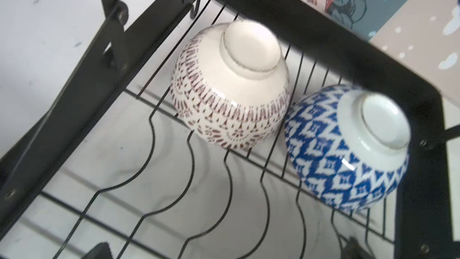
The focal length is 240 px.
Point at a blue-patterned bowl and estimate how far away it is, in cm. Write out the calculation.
Position in the image: (346, 127)
Opposite edges: (298, 173), (405, 115)
Apparent size = √((405 − 298)² + (173 − 115)²) = 122 px
Physical size ≈ 9.8 cm
Distance = focal length × physical size ÷ apparent size = 240 × 9.8 ÷ 122 = 19.3 cm
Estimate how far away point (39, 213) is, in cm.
17.1
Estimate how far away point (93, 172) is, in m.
0.190
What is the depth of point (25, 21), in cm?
22.5
